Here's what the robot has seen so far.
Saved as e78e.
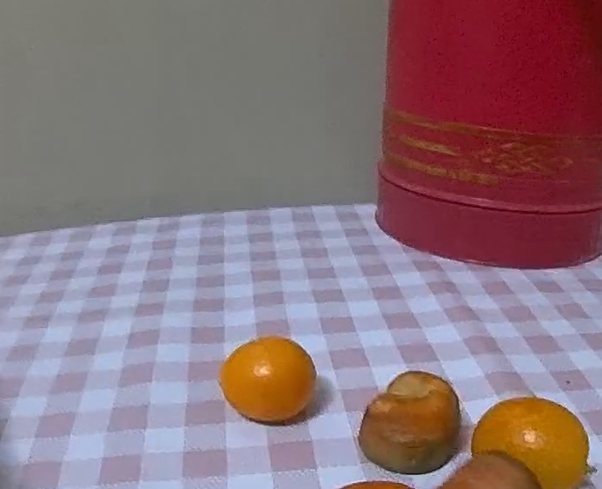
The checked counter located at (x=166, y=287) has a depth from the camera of 13 inches.
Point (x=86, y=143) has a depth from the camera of 18 inches.
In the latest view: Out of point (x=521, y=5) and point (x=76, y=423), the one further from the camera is point (x=521, y=5).
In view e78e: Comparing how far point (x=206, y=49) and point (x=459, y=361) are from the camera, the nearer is point (x=459, y=361).
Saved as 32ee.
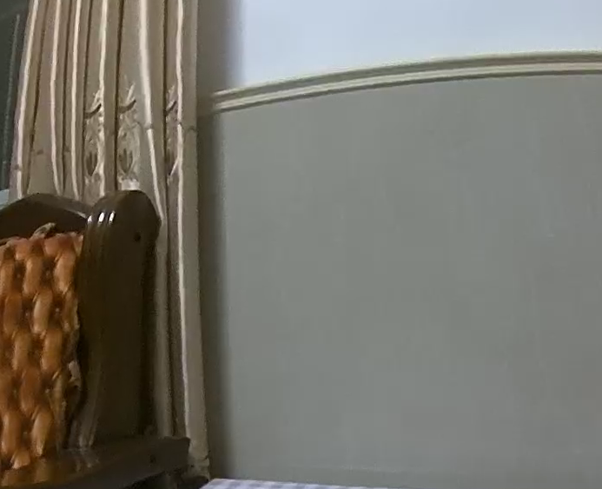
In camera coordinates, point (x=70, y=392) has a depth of 30 inches.
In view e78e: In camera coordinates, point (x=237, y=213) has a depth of 18 inches.
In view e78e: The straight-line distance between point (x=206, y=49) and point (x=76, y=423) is 12 inches.
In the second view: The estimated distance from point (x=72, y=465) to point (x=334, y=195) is 19 inches.
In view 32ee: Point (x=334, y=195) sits 35 inches from the camera.
